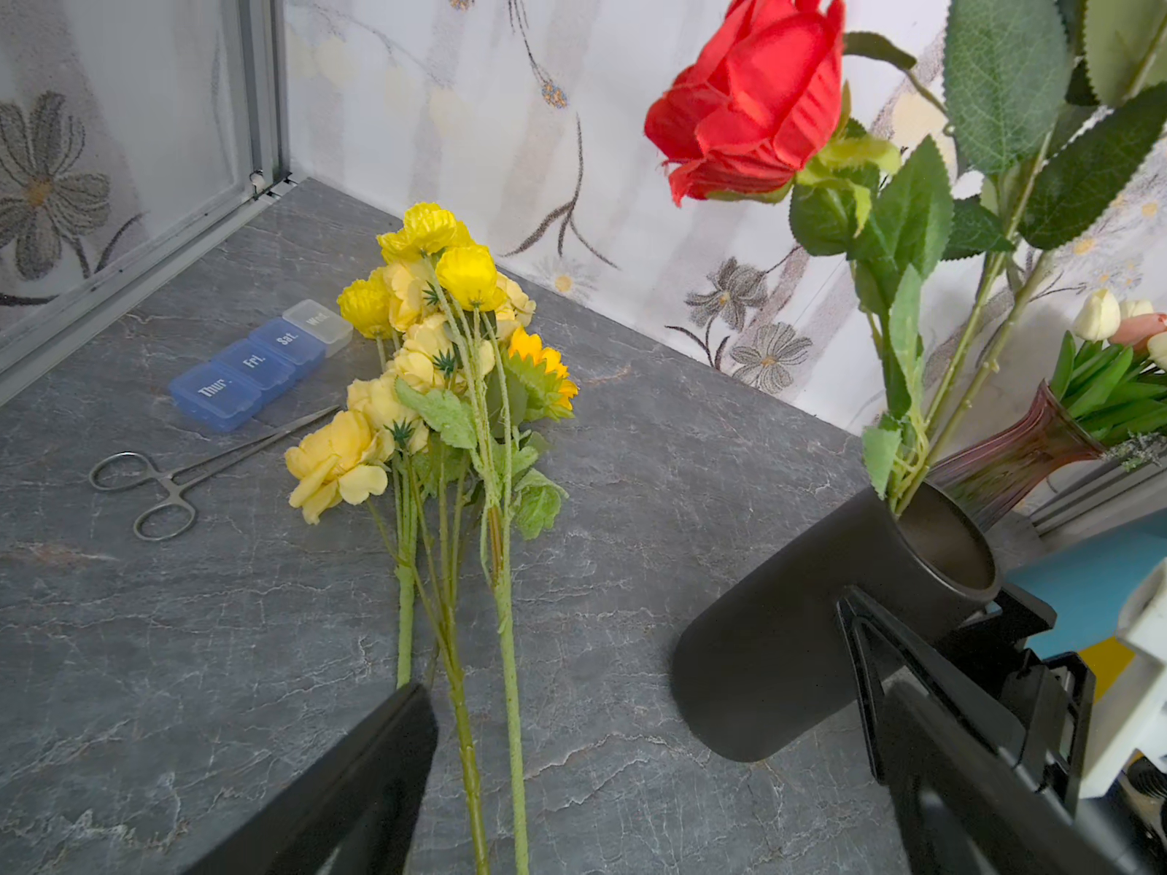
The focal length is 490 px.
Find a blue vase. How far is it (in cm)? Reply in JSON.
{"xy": [1084, 578], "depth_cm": 51.1}
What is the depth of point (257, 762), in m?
0.23
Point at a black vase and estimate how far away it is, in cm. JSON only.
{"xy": [758, 669], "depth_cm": 28.2}
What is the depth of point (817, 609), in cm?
25.0
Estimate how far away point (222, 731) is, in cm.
23.4
